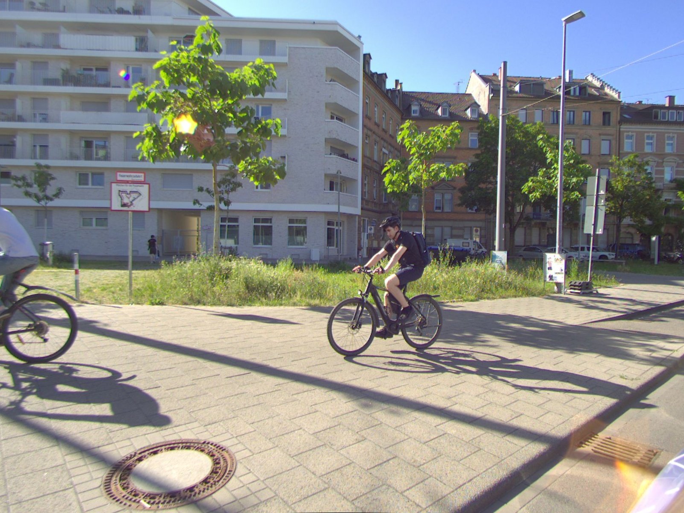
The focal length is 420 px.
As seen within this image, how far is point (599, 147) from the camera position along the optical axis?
50375 mm

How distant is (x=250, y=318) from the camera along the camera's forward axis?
718cm

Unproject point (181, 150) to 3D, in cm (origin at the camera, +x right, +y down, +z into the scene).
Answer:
(-379, -241, 998)

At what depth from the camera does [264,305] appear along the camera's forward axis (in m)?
8.89

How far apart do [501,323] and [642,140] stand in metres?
56.1

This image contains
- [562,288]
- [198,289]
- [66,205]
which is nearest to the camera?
[198,289]

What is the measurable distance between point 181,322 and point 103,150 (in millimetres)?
33416

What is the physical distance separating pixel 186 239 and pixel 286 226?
12.4m

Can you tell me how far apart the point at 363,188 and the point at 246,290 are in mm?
29551

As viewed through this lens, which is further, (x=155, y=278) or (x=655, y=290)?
(x=655, y=290)

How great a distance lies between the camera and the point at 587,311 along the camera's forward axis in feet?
32.3

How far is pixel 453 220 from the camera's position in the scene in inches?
1959

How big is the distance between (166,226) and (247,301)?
3030 centimetres

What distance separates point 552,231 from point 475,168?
73.8 feet

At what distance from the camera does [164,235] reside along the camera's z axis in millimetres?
35644

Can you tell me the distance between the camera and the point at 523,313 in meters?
8.93

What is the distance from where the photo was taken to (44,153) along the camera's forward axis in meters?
32.8

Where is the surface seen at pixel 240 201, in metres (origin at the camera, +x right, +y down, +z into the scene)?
(-8.11, -4.27, 33.83)

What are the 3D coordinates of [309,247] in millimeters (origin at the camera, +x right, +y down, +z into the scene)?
(-2685, -715, 34613)

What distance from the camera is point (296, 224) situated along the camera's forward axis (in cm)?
3476

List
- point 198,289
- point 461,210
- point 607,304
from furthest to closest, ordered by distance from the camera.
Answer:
1. point 461,210
2. point 607,304
3. point 198,289

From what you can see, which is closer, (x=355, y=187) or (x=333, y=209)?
(x=333, y=209)

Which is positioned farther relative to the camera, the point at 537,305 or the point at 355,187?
the point at 355,187
